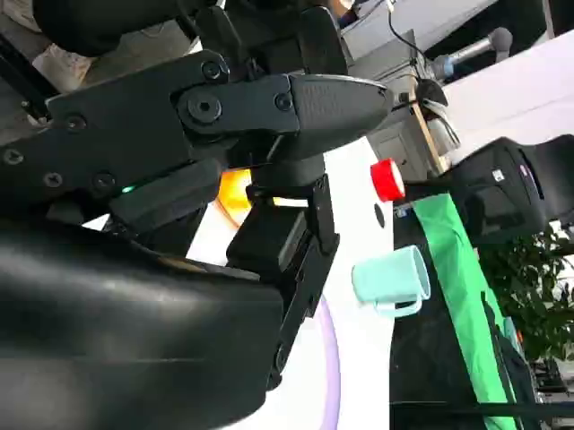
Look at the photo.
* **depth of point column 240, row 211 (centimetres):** 31.8
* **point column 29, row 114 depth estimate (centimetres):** 80.3
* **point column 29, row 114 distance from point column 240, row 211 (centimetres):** 77.1
